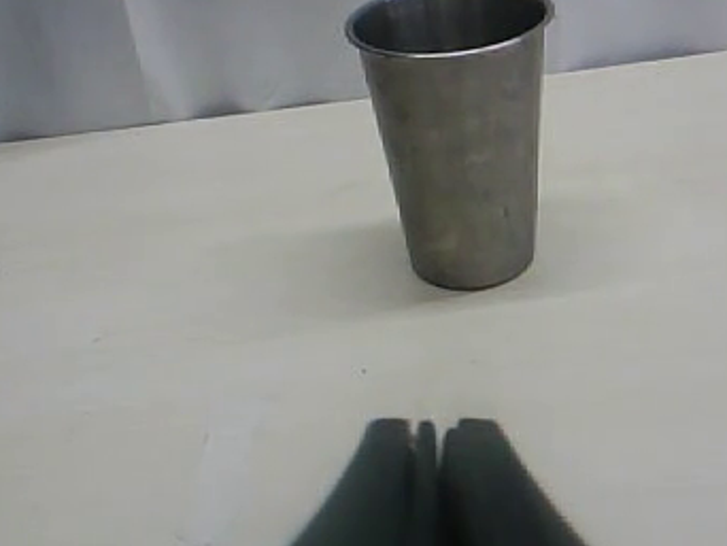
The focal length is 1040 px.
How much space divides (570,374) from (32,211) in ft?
1.121

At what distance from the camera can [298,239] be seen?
541 mm

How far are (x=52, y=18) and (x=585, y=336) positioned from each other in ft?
1.297

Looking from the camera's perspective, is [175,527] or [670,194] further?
[670,194]

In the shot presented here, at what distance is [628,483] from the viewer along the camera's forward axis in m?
0.363

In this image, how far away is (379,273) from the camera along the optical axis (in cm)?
50.3

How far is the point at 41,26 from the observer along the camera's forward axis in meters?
0.652

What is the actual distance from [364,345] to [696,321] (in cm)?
14.2

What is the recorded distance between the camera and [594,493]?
362 mm

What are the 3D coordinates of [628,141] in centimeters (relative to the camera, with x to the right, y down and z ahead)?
(14.9, -7.4, 57.9)

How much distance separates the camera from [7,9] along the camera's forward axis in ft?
2.117

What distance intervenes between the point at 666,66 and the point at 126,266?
1.178 ft

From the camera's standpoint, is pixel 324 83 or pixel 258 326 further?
pixel 324 83

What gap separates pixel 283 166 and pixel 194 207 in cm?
6.0

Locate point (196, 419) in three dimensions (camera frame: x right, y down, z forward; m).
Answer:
(-0.067, 0.059, 0.433)

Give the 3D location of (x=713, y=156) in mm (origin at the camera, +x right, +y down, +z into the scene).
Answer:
(188, -63, 551)

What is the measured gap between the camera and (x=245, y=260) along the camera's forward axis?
53.1cm

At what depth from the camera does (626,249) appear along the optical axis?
0.487 m

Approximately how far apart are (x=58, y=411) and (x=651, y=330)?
25.1cm

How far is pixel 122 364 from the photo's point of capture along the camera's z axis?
47.2 centimetres
